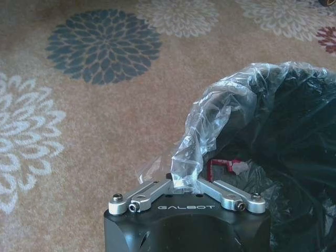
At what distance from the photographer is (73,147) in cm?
50.9

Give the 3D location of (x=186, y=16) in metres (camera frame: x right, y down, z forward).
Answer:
(0.067, -0.444, 0.813)

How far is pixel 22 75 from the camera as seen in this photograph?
1.963 feet

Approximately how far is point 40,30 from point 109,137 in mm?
486

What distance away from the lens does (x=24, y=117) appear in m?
0.54

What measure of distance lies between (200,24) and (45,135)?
0.67m

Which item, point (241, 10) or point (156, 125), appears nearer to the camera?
point (156, 125)

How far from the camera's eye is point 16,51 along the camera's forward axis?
0.64 metres

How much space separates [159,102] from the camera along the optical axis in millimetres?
601

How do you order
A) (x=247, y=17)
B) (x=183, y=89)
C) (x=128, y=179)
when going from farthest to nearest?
1. (x=247, y=17)
2. (x=183, y=89)
3. (x=128, y=179)

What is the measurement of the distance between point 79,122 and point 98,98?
0.09m

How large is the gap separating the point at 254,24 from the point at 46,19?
2.591 ft

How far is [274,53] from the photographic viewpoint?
29.92 inches

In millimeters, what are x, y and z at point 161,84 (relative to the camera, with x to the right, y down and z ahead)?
(-23, -137, 636)

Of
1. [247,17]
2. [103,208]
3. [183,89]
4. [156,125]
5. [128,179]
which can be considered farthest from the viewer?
[247,17]

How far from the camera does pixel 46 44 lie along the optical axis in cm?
66.7

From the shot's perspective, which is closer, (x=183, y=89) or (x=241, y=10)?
(x=183, y=89)

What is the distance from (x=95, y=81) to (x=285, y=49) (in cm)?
69.6

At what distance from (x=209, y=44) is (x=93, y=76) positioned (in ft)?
1.38

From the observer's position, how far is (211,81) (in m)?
0.66

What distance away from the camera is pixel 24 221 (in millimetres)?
422

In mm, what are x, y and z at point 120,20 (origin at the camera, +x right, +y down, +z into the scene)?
(-182, -401, 763)
